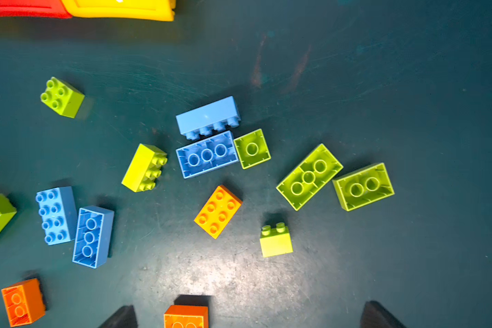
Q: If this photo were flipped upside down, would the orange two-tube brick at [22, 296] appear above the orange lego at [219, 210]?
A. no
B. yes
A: B. yes
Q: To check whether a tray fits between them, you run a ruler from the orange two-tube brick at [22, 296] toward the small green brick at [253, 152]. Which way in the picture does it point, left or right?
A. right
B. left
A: A. right
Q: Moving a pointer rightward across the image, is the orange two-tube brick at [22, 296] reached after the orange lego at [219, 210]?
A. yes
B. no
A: B. no
